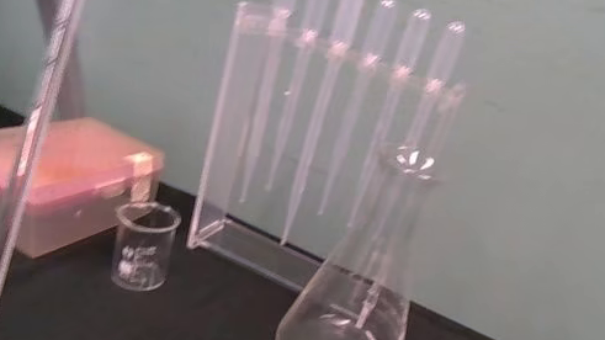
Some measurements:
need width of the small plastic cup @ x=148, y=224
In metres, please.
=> 0.034
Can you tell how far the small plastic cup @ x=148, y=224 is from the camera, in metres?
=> 0.336
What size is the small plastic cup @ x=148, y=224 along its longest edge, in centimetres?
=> 6.1
